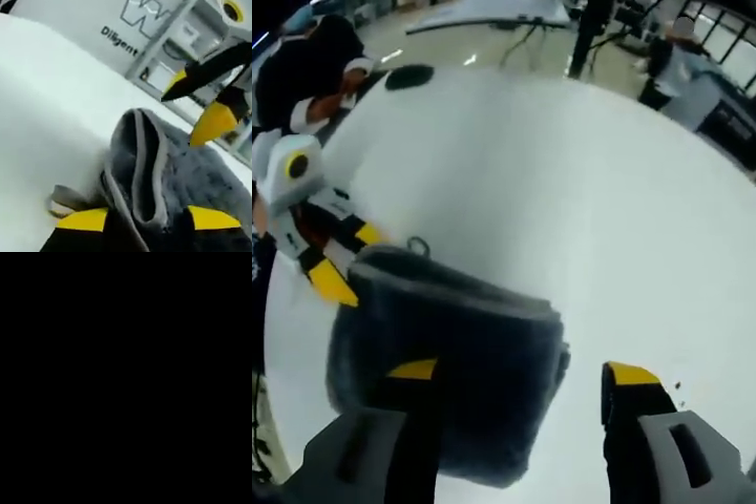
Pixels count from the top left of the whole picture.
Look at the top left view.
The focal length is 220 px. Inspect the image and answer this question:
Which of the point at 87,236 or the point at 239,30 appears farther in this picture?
the point at 239,30

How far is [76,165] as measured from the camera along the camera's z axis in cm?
18.9

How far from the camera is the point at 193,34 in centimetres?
207.3

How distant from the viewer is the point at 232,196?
158mm

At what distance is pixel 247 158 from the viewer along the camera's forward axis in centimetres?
278.9

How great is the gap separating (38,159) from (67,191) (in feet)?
0.120

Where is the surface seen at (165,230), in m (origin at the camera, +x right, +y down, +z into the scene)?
(0.019, 0.053, 0.099)

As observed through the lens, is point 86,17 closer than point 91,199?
No

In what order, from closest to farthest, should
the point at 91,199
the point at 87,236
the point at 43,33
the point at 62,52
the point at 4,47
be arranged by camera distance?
the point at 87,236
the point at 91,199
the point at 4,47
the point at 62,52
the point at 43,33

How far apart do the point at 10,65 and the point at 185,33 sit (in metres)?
2.156

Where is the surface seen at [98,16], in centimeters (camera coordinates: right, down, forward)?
(-35.5, -131.2, 237.6)

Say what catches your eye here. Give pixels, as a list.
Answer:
- folded towel [171,176]

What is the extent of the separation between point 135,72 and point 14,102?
197.3cm

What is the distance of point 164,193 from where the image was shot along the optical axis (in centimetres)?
12.2

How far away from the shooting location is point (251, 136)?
10.387 ft

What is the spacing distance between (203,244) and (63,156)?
142 mm

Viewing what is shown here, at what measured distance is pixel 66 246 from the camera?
0.078m

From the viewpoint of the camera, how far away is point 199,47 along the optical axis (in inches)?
83.14
